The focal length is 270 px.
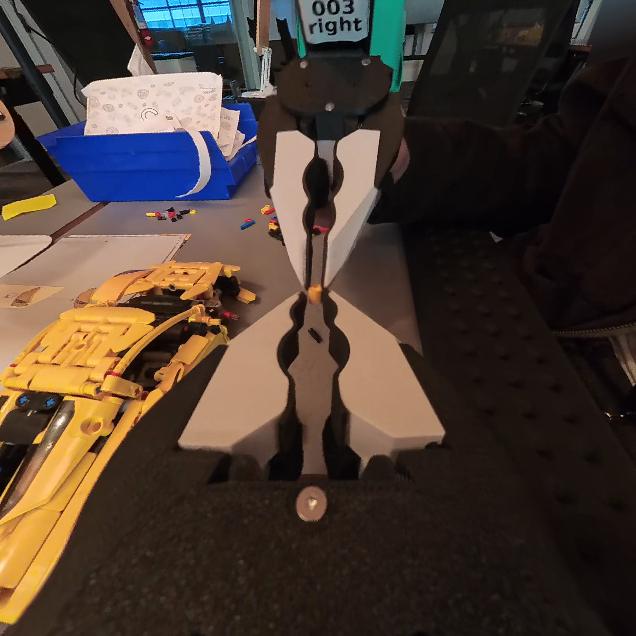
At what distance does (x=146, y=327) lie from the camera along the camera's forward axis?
16.8 cm

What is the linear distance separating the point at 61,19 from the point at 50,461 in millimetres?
1485

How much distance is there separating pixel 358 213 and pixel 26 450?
0.742 feet

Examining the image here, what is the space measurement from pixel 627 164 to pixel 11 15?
5603mm

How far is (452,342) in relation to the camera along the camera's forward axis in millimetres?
204

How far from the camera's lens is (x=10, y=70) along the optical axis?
1.316 metres

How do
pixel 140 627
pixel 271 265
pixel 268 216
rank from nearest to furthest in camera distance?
pixel 140 627 < pixel 271 265 < pixel 268 216

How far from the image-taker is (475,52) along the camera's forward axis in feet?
2.895

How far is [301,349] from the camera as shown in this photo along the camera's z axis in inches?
9.16

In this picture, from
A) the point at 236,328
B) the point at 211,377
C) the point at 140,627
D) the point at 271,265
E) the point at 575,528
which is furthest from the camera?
the point at 271,265

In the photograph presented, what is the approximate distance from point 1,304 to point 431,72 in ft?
4.577

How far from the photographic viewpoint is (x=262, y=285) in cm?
29.6

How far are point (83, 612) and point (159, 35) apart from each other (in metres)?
7.052

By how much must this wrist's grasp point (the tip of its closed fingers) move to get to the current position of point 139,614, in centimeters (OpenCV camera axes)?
(-2.5, 5.7, -11.5)

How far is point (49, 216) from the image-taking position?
0.451 meters

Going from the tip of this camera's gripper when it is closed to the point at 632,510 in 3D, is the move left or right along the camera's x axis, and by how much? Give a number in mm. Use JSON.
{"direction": "right", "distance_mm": 152}

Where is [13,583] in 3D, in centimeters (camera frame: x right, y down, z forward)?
(-11.8, 10.3, 10.3)

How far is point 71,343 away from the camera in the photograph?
16.2 cm

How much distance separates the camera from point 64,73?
3.491 metres

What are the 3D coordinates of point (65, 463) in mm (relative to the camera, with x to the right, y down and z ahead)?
(-119, 68, 125)

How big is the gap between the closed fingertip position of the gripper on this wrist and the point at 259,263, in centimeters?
19.4

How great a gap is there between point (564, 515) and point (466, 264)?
206 millimetres

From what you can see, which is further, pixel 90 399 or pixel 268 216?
pixel 268 216

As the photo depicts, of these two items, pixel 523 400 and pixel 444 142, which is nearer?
pixel 523 400

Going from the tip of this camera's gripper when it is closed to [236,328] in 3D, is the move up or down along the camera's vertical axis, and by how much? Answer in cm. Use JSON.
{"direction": "down", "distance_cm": 2.5}

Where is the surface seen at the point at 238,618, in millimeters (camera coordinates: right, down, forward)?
(-11, 42, 38)
